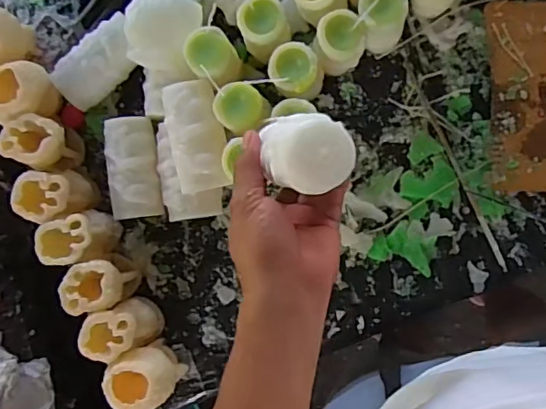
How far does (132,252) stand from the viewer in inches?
28.39

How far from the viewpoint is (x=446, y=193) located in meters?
0.65

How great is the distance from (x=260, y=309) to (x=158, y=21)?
0.40 metres

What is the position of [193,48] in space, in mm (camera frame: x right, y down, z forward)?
(-85, -167, 593)

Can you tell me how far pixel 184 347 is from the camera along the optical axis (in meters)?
0.72

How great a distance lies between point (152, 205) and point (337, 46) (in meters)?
0.29

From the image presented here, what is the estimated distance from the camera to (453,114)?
25.69 inches

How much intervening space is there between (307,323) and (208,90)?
32.7 centimetres

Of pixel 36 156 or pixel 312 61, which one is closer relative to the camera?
pixel 312 61

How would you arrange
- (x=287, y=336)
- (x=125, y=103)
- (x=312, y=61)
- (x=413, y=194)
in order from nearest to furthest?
1. (x=287, y=336)
2. (x=312, y=61)
3. (x=413, y=194)
4. (x=125, y=103)

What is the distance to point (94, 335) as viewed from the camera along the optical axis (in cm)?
65.7

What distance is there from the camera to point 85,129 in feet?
2.46

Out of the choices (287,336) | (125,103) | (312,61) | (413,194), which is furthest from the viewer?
(125,103)

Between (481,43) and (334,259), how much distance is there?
0.40 m

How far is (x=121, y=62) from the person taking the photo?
2.274 ft

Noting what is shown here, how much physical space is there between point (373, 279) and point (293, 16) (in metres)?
0.34

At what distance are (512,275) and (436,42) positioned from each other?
0.85 meters

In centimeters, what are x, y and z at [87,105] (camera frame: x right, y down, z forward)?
(-23.4, -12.5, 70.0)

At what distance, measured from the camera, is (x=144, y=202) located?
2.213 ft

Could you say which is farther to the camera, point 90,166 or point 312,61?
point 90,166

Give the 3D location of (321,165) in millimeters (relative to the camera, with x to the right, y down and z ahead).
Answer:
(32, -26, 362)

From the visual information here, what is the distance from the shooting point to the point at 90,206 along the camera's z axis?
28.10 inches

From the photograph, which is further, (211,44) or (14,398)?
(14,398)
